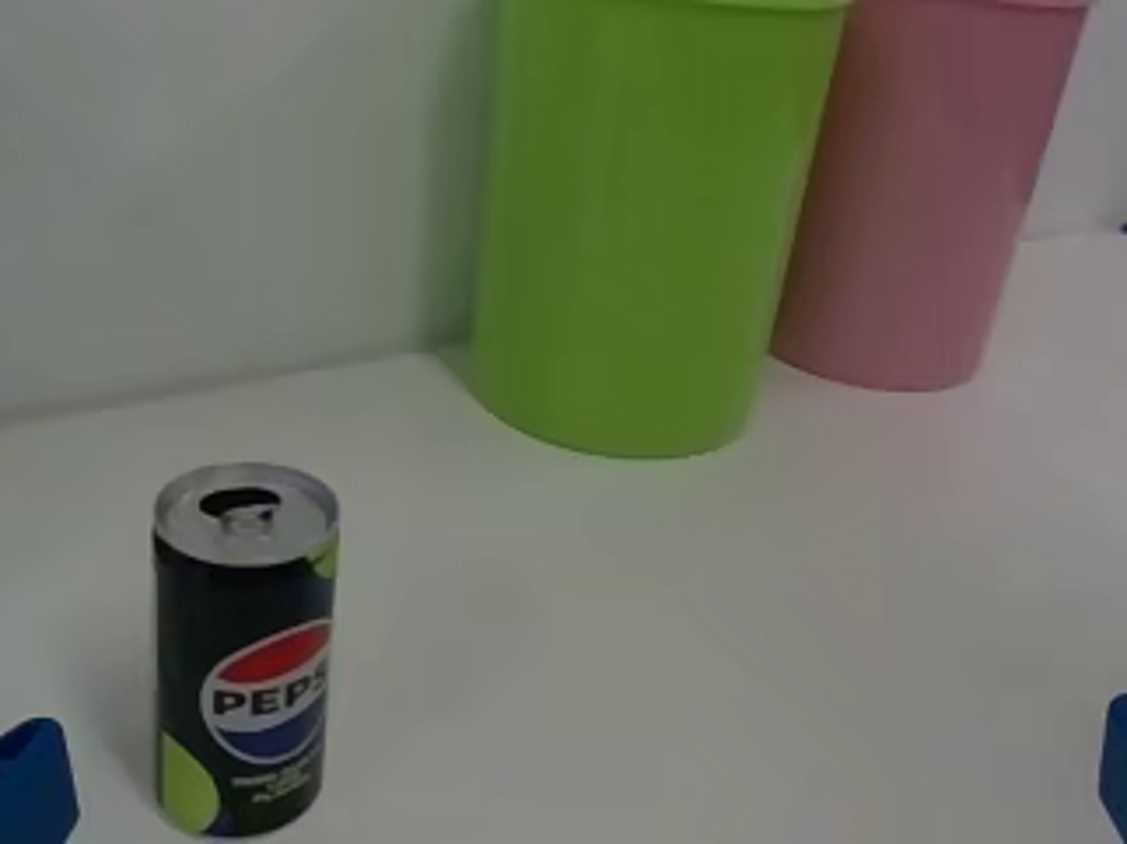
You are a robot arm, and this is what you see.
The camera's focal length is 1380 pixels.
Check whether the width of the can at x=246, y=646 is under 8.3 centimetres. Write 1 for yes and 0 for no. 1
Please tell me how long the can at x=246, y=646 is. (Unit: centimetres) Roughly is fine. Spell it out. Eleven centimetres
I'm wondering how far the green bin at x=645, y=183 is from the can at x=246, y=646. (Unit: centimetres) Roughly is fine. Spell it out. Thirty centimetres
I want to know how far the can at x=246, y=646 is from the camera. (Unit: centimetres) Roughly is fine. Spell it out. Thirty-eight centimetres
